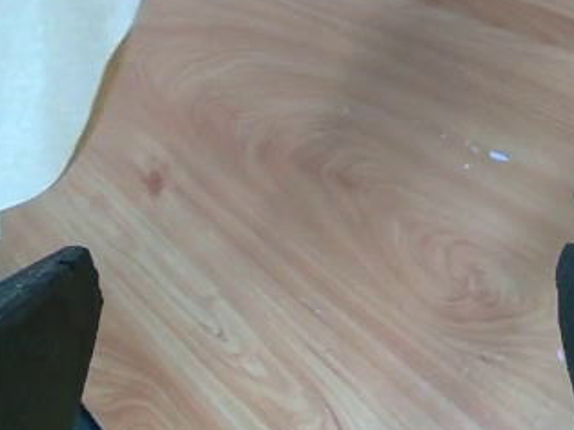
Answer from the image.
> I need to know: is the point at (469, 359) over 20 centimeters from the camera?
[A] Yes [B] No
A
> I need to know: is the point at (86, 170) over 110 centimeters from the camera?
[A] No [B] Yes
A
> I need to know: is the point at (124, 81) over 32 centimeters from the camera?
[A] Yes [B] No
A
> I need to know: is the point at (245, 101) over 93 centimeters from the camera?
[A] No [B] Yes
A
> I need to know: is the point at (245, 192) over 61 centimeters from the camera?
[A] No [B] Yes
A
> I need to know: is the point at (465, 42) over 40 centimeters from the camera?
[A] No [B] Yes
A
